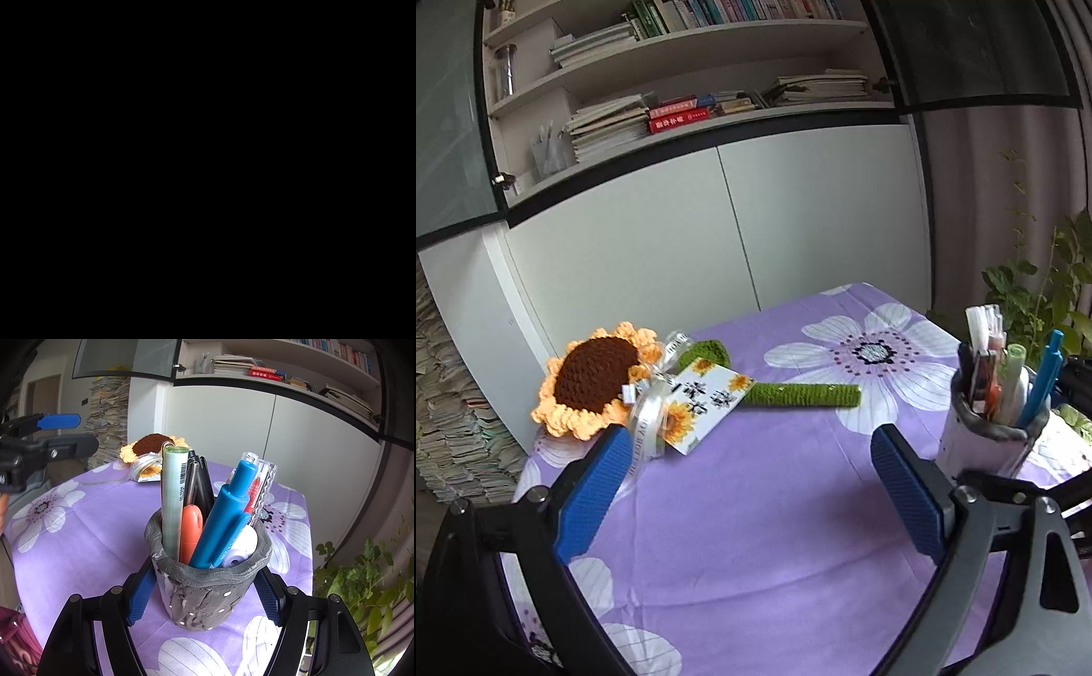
Looking through the camera, the surface at <319, 577> is about forty centimetres away.
The real-world distance between the counter at <86, 547> and the surface at <319, 577> is approximately sixty-one centimetres.
The actual distance between the surface at <301, 570> and the surface at <130, 611> is close to twenty-two centimetres.
The actual distance between the surface at <176, 610> and the surface at <207, 450> is close to seventy-three centimetres.
As the crow flies, the surface at <249, 644> to the surface at <102, 499> is thirty-three centimetres.
The counter at <86, 547> has a depth from the camera of eighteen centimetres.
The surface at <301, 570> appears at a camera distance of nineteen centimetres.
In camera coordinates, the surface at <102, 499> has a depth of twenty-seven centimetres.
